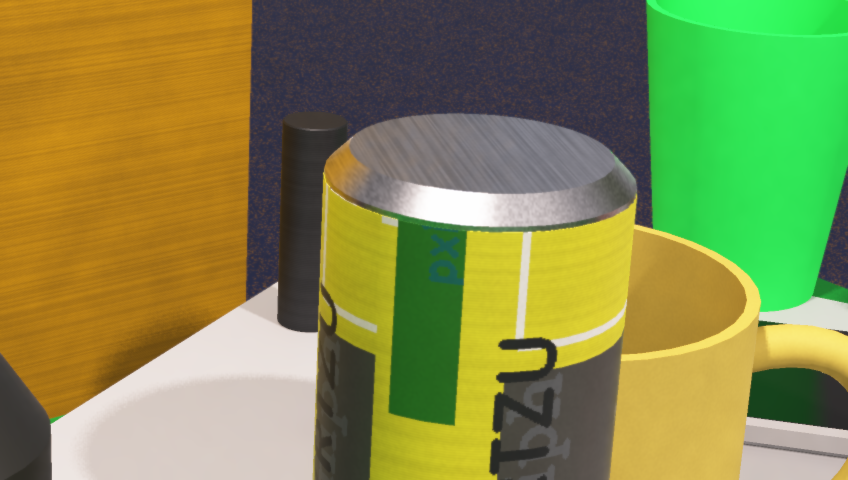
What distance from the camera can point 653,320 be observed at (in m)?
0.454

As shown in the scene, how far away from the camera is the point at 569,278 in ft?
0.983

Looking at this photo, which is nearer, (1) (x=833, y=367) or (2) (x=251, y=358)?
(1) (x=833, y=367)

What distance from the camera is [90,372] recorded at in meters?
0.911

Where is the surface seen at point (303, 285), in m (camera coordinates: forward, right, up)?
(0.575, -0.037, -0.014)

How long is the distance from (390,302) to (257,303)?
0.997ft

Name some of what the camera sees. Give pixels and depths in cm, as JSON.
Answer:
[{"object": "cylinder", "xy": [303, 213], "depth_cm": 56.7}]

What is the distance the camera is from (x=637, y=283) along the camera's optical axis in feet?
1.491

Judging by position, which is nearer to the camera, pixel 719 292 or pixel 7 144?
pixel 719 292

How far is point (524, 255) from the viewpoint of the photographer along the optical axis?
29.5cm

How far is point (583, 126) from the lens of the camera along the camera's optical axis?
12.620 ft

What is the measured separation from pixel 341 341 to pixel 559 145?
5.1 cm

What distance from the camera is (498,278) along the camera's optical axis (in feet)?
0.969

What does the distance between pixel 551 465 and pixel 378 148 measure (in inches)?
2.37

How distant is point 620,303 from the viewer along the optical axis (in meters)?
0.314

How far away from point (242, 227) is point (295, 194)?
15.08 inches

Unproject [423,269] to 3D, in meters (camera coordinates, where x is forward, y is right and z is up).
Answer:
(0.296, 0.000, -0.005)

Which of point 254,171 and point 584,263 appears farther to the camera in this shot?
point 254,171
